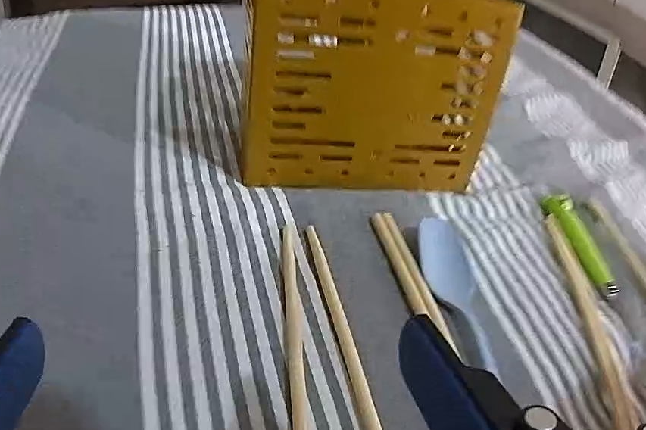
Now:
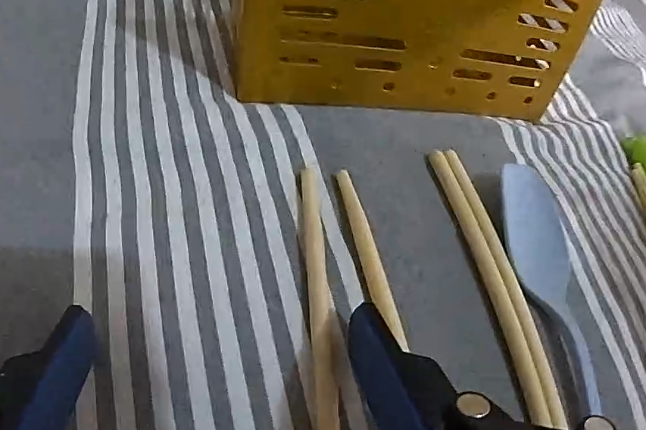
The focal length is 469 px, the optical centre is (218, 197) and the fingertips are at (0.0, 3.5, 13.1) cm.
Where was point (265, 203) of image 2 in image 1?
[260, 247]
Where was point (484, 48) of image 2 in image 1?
[409, 142]
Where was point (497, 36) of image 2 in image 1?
[418, 133]
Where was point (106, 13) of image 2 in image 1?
[150, 122]
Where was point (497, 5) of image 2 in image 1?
[415, 112]
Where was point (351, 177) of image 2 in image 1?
[315, 230]
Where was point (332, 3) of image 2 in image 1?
[303, 119]
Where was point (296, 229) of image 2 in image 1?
[279, 264]
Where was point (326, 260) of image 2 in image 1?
[298, 280]
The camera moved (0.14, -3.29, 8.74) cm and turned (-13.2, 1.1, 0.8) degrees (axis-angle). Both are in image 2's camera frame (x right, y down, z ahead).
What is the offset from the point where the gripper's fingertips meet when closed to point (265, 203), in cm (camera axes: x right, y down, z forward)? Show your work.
Same point in image 1: (260, 247)
Lens distortion: small
Corrected for the turn = (260, 247) rotated by (13.2, -1.1, -0.8) degrees = (251, 138)
Disparity in y = 138 - 203 = -65 px
Pixels from centre = 138 - 197 = -59 px
Depth = (focal length × move down - pixels from centre × move ahead) / disparity = (469 × (-3.29) - (-59) × 8.74) / (-65) = (-1543.01 - (-515.66)) / (-65) = -1027.35 / (-65) = 15.8 cm
Right of the camera = (x - centre x) × depth / focal length = (265 - 218) × 15.8 / 469 = 1.6 cm
Down from the camera = (y - centre y) × depth / focal length = (203 - 197) × 15.8 / 469 = 0.2 cm
From the fingertips = (right, down, depth) - fingertips = (1.6, 0.2, 15.8) - (0.0, 3.5, 13.1) = (1.6, -3.3, 2.7) cm
Between the fingers? no
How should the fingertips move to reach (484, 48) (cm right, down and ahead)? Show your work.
Same point in image 1: (409, 142)
Lens distortion: too large to triangulate
Depth ≈ 15.7 cm
Right of the camera ≈ 10.5 cm
Down from the camera ≈ -5.9 cm
From the fingertips = (right, down, depth) - fingertips = (10.5, -5.9, 15.7) - (0.0, 3.5, 13.1) = (10.5, -9.4, 2.6) cm
Between the fingers? no
